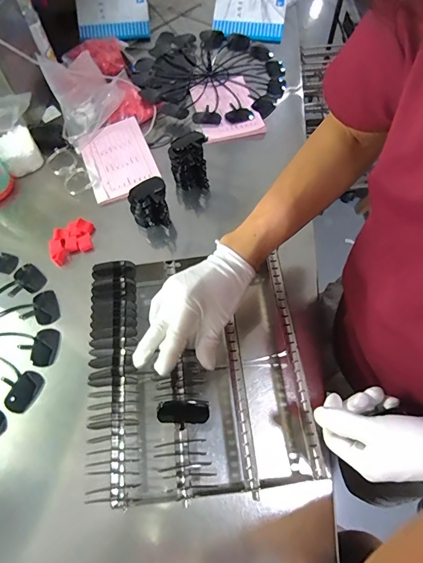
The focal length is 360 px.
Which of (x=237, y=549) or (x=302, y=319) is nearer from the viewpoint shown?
(x=302, y=319)

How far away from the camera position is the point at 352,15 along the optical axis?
4.769 feet

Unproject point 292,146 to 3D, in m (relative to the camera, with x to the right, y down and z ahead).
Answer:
(0.344, -0.575, 1.551)

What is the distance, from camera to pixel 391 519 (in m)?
0.733

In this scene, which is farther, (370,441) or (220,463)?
(220,463)

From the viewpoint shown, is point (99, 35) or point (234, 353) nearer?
point (234, 353)

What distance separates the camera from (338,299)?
614 mm

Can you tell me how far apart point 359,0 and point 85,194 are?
1.457 meters

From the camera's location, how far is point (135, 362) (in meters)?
0.423

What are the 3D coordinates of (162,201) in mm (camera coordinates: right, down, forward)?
(-77, -125, 572)

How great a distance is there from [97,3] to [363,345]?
3.220 feet

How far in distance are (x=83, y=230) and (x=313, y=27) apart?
145.7 cm

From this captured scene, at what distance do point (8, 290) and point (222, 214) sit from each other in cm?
111.2

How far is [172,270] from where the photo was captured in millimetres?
530

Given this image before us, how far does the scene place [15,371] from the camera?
535 mm

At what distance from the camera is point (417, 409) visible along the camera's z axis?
379 mm

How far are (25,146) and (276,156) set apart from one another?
111.0 centimetres

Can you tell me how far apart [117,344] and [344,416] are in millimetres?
286

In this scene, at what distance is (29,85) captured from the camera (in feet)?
2.384

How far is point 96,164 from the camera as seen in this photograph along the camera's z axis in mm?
703

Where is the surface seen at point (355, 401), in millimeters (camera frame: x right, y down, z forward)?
(154, 128, 389)

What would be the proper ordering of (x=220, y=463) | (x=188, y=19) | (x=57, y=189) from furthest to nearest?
(x=188, y=19), (x=57, y=189), (x=220, y=463)

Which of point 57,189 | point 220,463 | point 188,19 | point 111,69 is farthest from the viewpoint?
point 188,19
